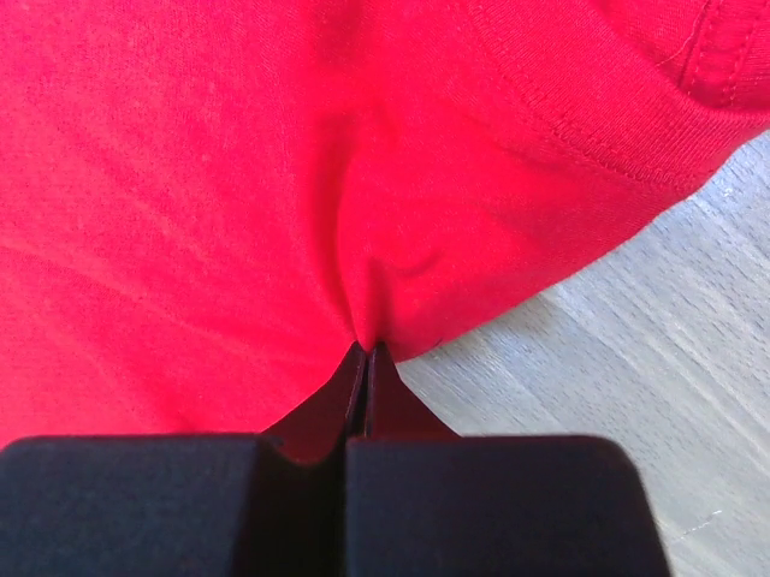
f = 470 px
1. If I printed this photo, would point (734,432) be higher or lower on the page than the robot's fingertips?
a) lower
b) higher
a
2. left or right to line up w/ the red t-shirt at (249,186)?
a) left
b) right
a
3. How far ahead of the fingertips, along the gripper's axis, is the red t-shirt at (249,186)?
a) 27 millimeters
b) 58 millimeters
a
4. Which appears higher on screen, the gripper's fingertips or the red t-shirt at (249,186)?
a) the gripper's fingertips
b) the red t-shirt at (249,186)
b
